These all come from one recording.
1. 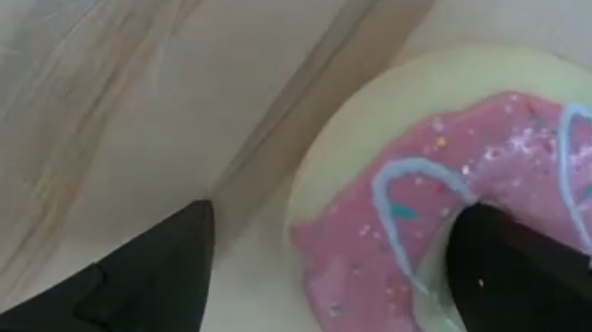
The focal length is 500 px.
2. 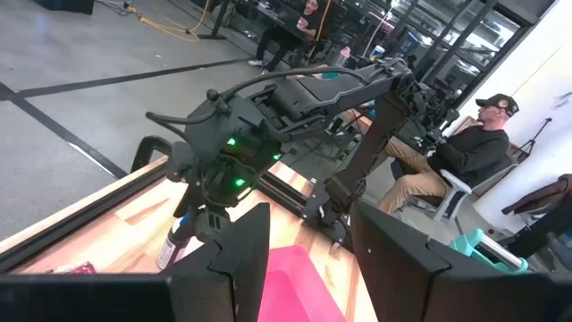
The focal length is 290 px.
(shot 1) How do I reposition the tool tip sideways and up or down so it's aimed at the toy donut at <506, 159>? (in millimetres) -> Right by 32mm, up by 18mm
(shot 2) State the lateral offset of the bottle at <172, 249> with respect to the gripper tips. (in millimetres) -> Left by 186mm
